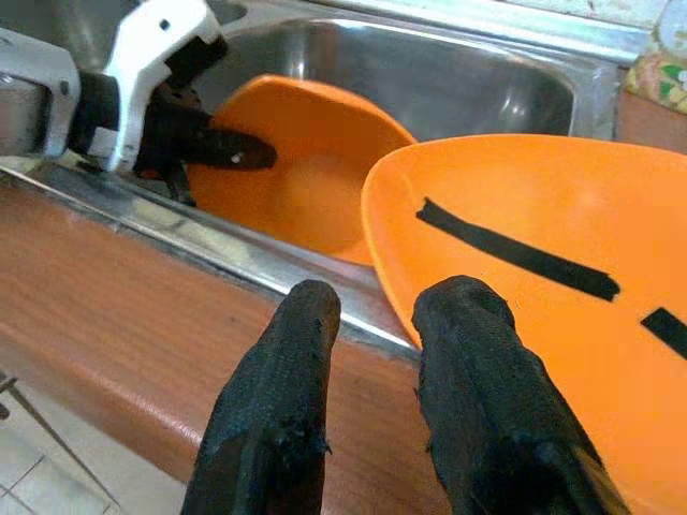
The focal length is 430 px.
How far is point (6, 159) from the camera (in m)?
0.243
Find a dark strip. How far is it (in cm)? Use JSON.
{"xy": [542, 263], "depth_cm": 19.5}
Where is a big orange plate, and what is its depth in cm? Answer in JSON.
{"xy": [497, 188], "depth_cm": 22.6}
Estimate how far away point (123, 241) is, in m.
0.207
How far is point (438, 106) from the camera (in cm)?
49.3
